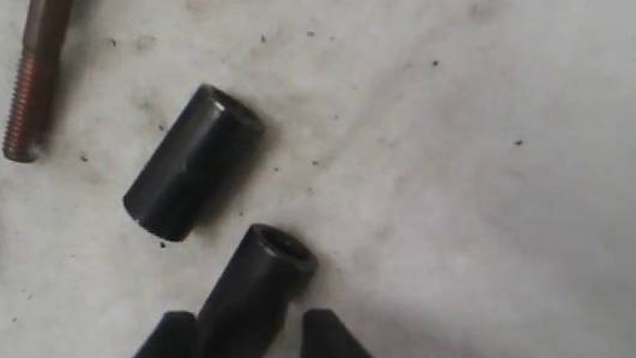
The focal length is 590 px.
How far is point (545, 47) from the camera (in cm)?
11.9
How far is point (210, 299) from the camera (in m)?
0.13
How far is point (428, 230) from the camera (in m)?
0.13
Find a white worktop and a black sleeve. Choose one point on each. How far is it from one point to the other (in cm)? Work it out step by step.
White worktop: pixel (467, 107), depth ≈ 12.4 cm
Black sleeve: pixel (255, 304), depth ≈ 12.3 cm
Offset across the image ≈ 6.0 cm
Depth offset = 12.4 - 12.3 = 0.1 cm
Straight-line distance = sqrt(offset across the image^2 + depth offset^2) = sqrt(6.0^2 + 0.1^2) = 6.0 cm
